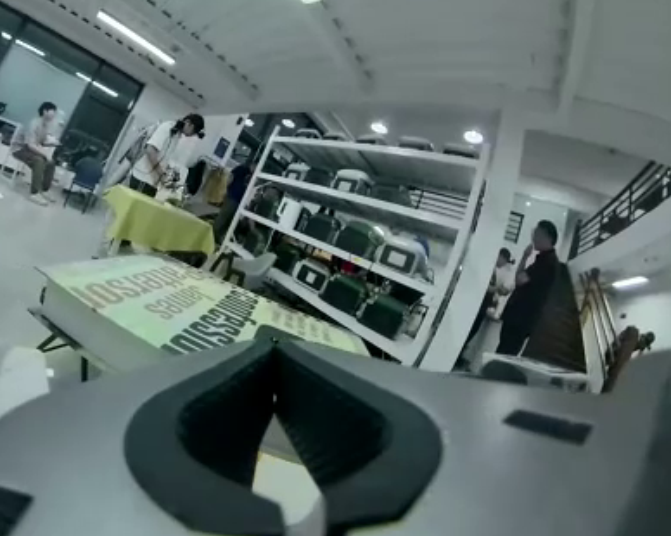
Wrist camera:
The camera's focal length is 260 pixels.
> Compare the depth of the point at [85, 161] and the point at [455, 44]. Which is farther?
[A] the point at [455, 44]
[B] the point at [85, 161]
[B] the point at [85, 161]
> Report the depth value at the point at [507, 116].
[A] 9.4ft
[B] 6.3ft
[B] 6.3ft
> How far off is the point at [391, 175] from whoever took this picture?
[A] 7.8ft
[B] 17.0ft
[A] 7.8ft
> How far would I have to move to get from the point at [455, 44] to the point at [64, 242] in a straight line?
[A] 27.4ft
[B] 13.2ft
[B] 13.2ft
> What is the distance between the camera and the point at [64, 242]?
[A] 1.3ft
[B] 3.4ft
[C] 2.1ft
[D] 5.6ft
[D] 5.6ft
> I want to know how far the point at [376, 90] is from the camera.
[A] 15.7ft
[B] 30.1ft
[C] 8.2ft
[C] 8.2ft
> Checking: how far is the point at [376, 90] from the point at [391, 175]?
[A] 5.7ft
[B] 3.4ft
[B] 3.4ft
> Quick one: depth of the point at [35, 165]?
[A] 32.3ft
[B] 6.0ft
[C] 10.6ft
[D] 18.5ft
[B] 6.0ft
